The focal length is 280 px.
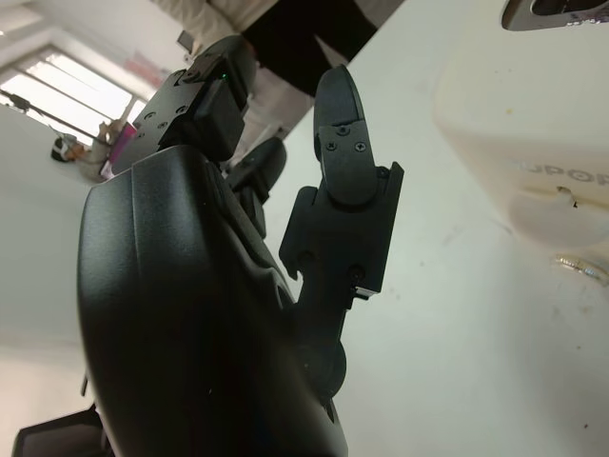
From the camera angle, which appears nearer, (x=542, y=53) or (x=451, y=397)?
(x=542, y=53)

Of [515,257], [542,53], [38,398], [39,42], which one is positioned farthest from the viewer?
[39,42]

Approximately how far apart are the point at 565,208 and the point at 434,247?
5.23 inches

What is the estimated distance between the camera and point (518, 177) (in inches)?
3.90

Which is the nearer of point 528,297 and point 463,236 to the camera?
point 528,297

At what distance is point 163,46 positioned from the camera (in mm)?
2270

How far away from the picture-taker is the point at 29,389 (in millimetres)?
1131

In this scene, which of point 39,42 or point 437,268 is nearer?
point 437,268

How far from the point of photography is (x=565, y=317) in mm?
155

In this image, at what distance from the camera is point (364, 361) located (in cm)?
23.1

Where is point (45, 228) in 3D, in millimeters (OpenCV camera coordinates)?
(-1249, 35, 1387)

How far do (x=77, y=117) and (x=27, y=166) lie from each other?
0.98 meters

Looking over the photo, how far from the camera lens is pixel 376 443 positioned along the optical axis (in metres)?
0.20

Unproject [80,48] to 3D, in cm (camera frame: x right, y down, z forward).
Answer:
(-180.4, -143.8, 231.0)

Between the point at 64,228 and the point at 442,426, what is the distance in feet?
5.95

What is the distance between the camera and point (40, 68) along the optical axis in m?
2.18

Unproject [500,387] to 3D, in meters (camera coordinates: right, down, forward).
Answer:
(0.120, 0.099, 0.166)

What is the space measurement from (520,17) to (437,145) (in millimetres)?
163

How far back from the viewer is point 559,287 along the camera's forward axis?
16.2 cm

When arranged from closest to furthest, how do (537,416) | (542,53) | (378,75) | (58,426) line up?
(542,53)
(537,416)
(378,75)
(58,426)

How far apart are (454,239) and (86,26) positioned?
304.8cm

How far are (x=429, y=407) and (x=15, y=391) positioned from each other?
1634 millimetres

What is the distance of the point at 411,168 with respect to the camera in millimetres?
262
